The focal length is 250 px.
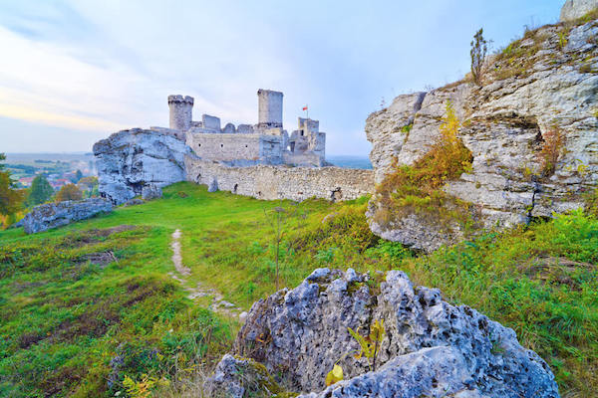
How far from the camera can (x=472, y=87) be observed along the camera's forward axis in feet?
22.6

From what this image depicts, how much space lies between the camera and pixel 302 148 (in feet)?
133

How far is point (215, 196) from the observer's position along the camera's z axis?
73.0ft

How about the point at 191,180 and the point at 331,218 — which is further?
the point at 191,180

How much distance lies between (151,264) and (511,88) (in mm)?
11761

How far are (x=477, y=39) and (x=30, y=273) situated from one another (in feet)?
49.6

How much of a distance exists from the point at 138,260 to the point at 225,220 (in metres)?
5.85

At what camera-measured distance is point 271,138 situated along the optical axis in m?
30.1

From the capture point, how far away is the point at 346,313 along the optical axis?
272 cm

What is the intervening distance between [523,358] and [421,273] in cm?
246

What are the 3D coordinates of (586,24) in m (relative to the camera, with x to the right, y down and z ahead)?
(5.99, -3.64, 5.15)

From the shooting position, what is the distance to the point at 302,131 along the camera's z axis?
42.6m

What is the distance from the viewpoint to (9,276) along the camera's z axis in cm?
794

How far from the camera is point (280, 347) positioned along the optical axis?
2.95 metres

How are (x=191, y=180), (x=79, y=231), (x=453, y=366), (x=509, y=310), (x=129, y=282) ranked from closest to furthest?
1. (x=453, y=366)
2. (x=509, y=310)
3. (x=129, y=282)
4. (x=79, y=231)
5. (x=191, y=180)

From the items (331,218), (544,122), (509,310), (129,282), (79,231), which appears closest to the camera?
(509,310)

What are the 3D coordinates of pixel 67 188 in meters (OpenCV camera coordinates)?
(-37.24, -1.68, 39.78)

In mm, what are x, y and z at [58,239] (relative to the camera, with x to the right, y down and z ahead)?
(-10681, 1791, 10984)

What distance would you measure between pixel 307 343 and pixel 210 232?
10338 mm

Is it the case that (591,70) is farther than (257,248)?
No

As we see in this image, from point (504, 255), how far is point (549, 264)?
1.86 ft

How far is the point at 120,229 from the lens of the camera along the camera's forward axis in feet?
42.2

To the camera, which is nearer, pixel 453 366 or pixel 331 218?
pixel 453 366
